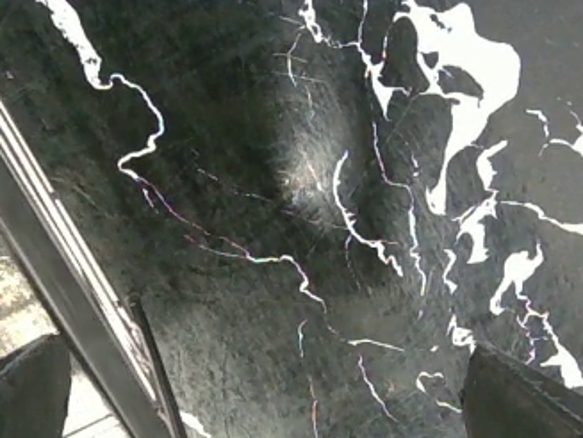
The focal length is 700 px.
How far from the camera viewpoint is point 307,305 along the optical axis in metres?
0.206

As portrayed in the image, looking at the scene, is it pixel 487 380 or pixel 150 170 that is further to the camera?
pixel 150 170

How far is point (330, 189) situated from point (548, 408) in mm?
106

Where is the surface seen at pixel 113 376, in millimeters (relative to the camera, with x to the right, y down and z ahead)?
(-53, 47, 203)

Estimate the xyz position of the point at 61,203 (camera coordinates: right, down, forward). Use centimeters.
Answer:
(-6.3, -0.4, 19.1)

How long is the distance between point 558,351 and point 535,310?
17 mm

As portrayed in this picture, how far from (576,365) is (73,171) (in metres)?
0.164

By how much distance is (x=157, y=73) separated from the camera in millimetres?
187

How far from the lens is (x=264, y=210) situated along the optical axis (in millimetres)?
198

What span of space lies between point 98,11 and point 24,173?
0.047 m

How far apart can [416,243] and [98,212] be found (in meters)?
0.091

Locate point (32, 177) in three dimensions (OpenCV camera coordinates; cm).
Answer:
(-7.0, -1.1, 18.8)

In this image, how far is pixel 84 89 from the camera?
18.5cm

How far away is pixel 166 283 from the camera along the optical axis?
19.9cm

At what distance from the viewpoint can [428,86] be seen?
0.196 m

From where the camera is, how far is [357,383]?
0.699 ft

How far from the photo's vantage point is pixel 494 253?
0.687ft

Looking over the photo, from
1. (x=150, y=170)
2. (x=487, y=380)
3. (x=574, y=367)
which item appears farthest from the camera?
(x=574, y=367)

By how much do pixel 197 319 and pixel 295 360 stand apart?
0.106 feet

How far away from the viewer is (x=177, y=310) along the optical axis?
0.660ft

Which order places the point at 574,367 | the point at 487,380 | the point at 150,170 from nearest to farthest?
1. the point at 487,380
2. the point at 150,170
3. the point at 574,367

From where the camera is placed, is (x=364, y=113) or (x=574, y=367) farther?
(x=574, y=367)
